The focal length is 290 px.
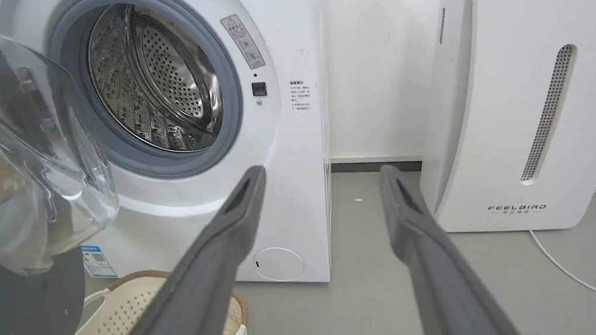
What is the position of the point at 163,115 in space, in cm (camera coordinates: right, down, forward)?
(-39.3, -15.3, 86.9)

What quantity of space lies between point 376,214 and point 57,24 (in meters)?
0.852

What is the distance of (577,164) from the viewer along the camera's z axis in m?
0.609

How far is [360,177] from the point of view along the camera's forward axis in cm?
108.2

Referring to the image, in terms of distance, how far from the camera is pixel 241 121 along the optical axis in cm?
50.8

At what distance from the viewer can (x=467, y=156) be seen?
640 millimetres

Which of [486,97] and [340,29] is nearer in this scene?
[486,97]

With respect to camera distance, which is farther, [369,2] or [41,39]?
[369,2]

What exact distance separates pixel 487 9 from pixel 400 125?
52.6cm

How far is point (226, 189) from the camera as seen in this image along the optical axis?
58.5 centimetres

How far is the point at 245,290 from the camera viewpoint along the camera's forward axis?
2.335 ft

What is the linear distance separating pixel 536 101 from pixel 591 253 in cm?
45.4

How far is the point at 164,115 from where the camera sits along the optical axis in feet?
2.863

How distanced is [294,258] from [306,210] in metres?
0.143

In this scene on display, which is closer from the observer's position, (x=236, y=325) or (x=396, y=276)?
(x=236, y=325)

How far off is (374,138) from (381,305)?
0.569 metres

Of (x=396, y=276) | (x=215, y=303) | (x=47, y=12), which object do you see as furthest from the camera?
(x=396, y=276)

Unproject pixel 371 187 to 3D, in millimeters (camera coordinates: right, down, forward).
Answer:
(264, 70, 1022)

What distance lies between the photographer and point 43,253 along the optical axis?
28.6 cm

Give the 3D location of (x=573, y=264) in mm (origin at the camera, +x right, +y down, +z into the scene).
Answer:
(673, 240, 652)

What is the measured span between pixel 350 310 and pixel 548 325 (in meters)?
0.404

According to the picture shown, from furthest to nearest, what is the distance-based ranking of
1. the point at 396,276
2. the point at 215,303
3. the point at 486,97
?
the point at 396,276
the point at 486,97
the point at 215,303

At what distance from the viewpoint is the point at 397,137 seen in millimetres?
1010
